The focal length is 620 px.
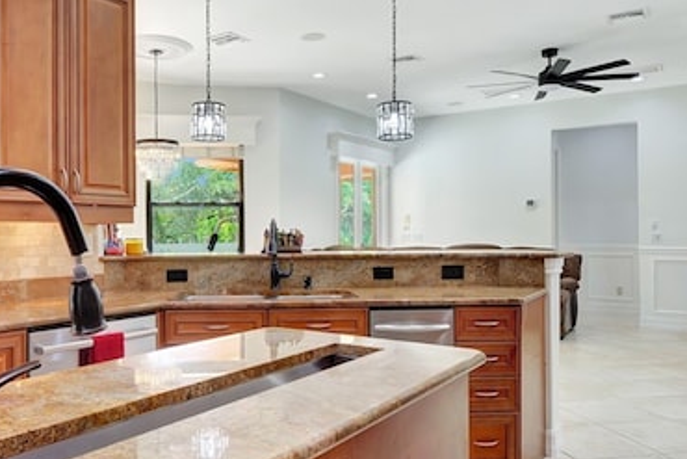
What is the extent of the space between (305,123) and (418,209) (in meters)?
2.73

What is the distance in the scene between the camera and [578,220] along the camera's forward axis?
9.09 meters

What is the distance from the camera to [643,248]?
819cm

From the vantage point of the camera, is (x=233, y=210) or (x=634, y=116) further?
(x=634, y=116)

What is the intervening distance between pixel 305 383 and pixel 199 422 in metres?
0.32

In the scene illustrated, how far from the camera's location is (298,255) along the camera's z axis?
3.77 m

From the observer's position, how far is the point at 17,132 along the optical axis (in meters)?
2.59

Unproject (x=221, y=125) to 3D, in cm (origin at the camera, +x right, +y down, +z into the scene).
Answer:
(-101, -85, 501)

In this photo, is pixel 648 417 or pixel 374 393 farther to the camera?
pixel 648 417

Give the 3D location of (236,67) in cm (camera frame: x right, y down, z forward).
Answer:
(-111, -165, 630)

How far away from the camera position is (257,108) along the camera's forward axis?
707 centimetres

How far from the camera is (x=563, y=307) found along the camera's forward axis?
7.13 meters

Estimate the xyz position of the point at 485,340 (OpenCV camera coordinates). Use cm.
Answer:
(68, 55, 311)

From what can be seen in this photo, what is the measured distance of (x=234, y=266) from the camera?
3750 mm

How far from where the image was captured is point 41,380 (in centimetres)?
133

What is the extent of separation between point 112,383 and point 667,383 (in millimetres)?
5010

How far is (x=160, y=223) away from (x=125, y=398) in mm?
5813

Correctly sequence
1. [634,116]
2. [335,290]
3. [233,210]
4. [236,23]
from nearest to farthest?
1. [335,290]
2. [236,23]
3. [233,210]
4. [634,116]

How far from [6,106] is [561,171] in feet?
26.2

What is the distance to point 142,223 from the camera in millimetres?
6630

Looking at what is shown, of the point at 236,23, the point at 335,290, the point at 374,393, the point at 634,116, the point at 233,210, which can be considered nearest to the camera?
the point at 374,393

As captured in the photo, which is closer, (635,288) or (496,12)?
(496,12)

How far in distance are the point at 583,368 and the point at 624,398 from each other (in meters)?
0.97
